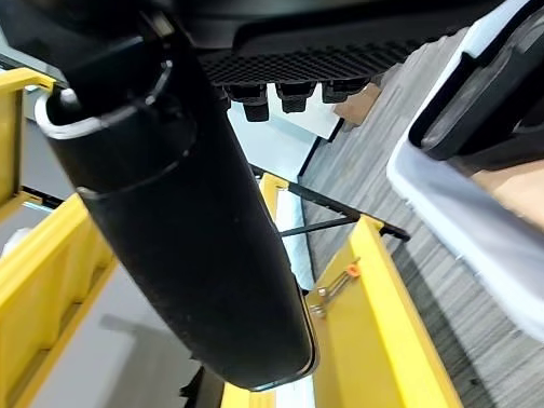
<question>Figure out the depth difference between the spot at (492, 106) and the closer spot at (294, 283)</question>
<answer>34.6 centimetres</answer>
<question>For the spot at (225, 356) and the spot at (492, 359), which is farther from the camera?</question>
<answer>the spot at (492, 359)</answer>
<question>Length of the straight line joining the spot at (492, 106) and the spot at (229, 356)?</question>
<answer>48.3 centimetres</answer>
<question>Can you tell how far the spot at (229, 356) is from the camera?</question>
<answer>7.1 centimetres</answer>
